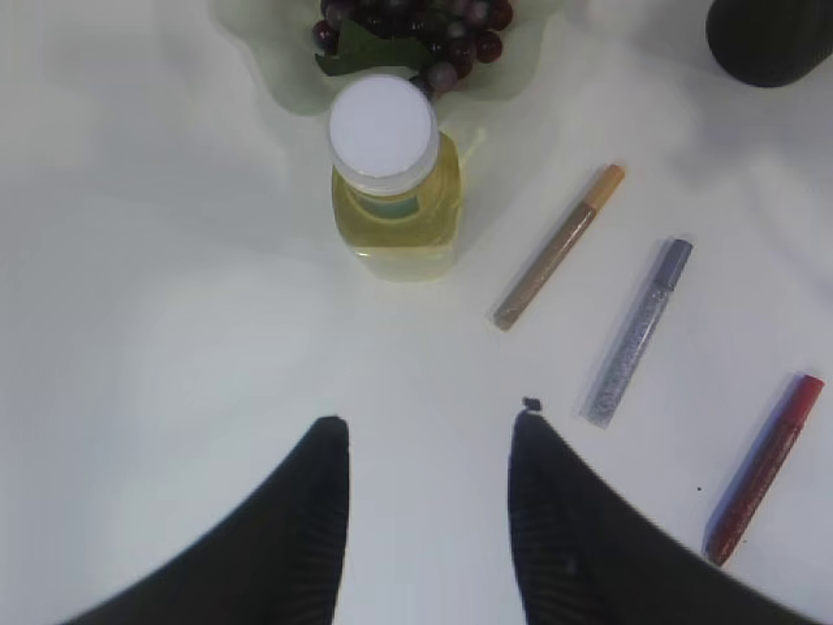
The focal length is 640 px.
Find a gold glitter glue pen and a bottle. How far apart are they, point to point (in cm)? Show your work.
Gold glitter glue pen: at (582, 215), depth ≈ 41.7 cm
Bottle: at (397, 189), depth ≈ 23.7 cm
Offset in the image plane ≈ 11.5 cm
Depth offset = 41.7 - 23.7 = 18.0 cm
Straight-line distance = √(offset in the image plane² + depth offset²) = √(11.5² + 18.0²) = 21.4 cm
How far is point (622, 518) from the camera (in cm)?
8.3
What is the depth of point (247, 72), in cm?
44.4
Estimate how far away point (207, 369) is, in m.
0.423
